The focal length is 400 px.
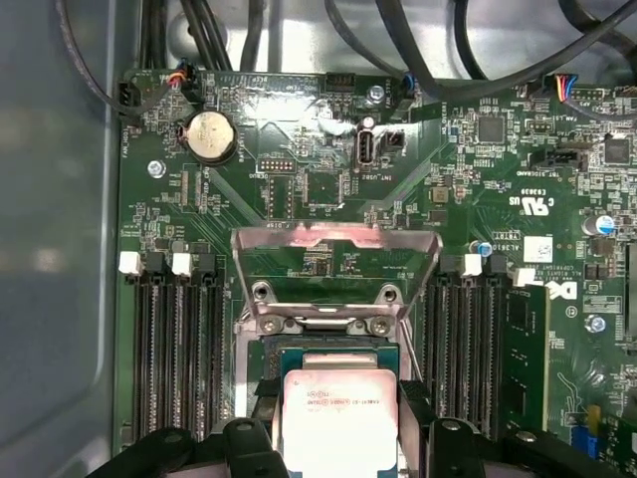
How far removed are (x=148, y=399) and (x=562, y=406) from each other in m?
0.185

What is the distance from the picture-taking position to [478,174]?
0.579 ft

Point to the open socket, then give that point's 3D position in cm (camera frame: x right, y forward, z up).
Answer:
(271, 356), at (-1.9, 15.8, -4.5)

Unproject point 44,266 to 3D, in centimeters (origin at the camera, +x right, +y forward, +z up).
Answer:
(-9.1, 12.9, -0.7)

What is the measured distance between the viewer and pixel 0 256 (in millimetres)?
111

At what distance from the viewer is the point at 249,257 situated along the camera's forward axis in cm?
17.2

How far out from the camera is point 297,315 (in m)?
0.166

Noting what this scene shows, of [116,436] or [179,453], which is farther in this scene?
[116,436]

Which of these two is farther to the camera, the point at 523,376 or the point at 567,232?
the point at 567,232

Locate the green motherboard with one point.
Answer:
(328, 199)

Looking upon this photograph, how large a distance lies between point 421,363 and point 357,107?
117 millimetres

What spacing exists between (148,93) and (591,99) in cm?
20.0

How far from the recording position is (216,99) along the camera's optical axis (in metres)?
0.174

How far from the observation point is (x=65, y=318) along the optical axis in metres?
0.141

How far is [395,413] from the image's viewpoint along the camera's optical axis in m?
0.143

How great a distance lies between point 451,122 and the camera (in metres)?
0.177

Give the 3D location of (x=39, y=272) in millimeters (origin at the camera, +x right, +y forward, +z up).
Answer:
(-91, 127, -9)

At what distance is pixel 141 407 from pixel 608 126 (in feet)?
0.802
